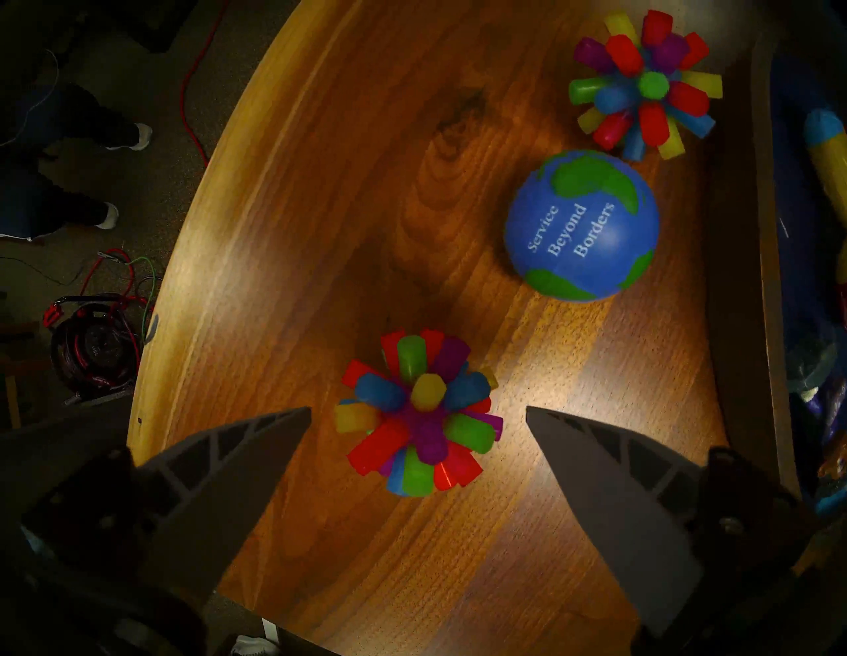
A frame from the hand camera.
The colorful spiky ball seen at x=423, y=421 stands 0.072 m high.
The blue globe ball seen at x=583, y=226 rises 0.064 m from the tabletop.
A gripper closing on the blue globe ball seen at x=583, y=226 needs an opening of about 0.058 m.
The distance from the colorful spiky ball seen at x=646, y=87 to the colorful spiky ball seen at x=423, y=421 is 0.156 m.
